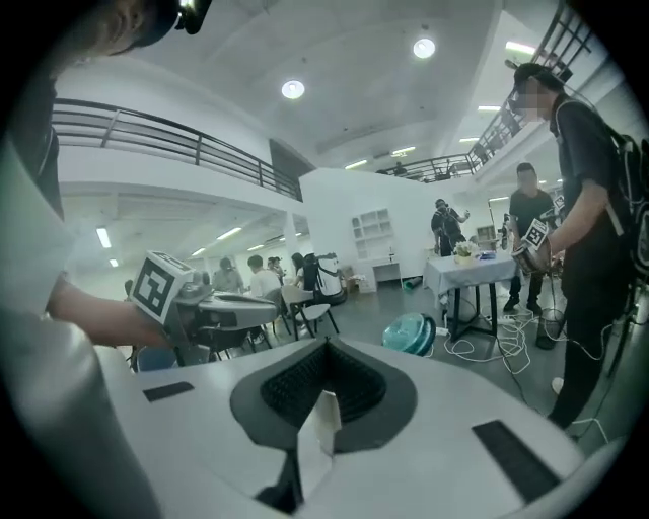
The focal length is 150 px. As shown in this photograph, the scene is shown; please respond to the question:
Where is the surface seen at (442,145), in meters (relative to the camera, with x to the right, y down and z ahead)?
(6.179, -6.174, 5.873)

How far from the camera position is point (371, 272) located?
12.134 feet

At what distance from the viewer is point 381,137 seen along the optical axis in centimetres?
589.4

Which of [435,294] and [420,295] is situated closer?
[435,294]

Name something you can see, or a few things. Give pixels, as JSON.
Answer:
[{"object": "white tea bag", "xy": [322, 427]}]

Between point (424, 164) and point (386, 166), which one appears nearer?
point (424, 164)

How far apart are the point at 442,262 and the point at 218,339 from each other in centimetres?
190.2

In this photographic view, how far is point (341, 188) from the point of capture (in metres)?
4.140

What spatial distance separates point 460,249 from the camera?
1099mm

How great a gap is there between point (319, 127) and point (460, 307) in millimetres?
6883

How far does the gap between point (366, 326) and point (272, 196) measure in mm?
3467

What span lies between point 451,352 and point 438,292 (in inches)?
25.72

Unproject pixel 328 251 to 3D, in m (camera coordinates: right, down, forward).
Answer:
(0.035, -0.259, 4.398)

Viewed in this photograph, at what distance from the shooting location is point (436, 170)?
15.607 ft

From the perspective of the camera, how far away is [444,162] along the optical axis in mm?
4588

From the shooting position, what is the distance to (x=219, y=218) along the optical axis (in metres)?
3.505

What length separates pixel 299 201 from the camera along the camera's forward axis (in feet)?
15.071

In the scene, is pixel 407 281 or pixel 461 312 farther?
pixel 407 281
